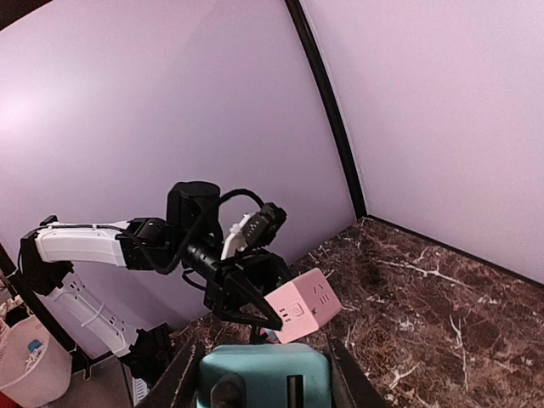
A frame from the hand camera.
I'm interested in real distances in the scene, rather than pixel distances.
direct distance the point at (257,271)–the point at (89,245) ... 27 cm.
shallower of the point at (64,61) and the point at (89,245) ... The point at (89,245).
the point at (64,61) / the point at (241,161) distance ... 53 cm.
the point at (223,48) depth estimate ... 67 cm.
